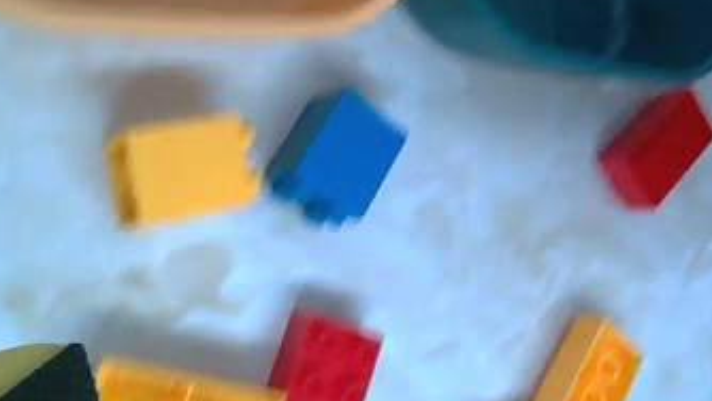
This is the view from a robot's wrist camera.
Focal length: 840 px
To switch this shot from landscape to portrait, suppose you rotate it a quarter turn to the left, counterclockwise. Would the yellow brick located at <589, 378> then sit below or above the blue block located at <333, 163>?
above
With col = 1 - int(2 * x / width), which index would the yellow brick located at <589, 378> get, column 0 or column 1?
column 0
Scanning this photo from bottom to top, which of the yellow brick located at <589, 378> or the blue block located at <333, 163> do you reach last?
the blue block
